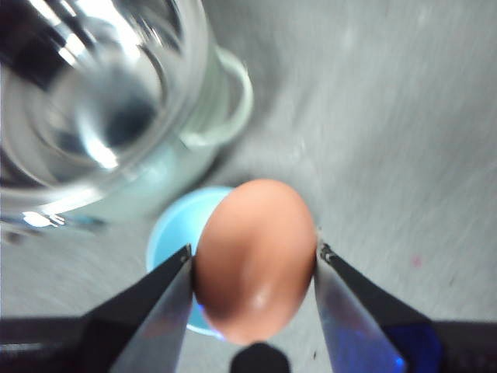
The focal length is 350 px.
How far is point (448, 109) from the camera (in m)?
0.364
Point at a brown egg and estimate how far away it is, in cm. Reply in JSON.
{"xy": [254, 259], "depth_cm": 11.1}
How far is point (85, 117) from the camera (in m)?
0.349
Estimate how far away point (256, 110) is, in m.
0.372
